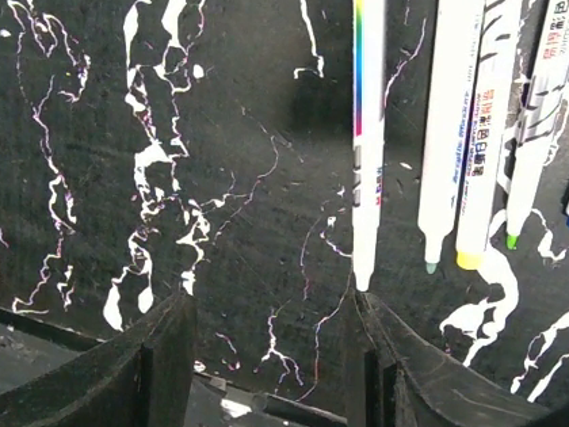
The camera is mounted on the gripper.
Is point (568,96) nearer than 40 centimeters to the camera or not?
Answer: Yes
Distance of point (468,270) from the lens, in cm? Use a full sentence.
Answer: Point (468,270) is at a depth of 22.4 centimeters.
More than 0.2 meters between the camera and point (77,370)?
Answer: No
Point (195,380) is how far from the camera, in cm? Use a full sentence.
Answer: The distance between the lens and point (195,380) is 28.9 centimeters.
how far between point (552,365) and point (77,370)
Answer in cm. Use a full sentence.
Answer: Going straight from point (552,365) to point (77,370) covers 20.8 centimeters.
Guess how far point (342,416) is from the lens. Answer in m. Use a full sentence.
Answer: Point (342,416) lies at roughly 0.278 meters from the camera.
